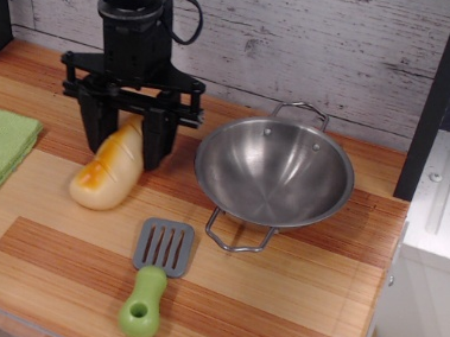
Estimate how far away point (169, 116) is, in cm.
46.4
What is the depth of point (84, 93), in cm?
47.8
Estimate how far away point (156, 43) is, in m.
0.46
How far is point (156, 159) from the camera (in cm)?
48.0
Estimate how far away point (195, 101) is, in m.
0.46
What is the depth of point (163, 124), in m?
0.46
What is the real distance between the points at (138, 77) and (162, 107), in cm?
2.4
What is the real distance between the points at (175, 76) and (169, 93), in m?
0.01
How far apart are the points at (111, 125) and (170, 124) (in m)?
0.06
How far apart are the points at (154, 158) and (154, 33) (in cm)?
8.2
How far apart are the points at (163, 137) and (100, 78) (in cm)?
6.0
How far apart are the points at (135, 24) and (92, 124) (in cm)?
8.4
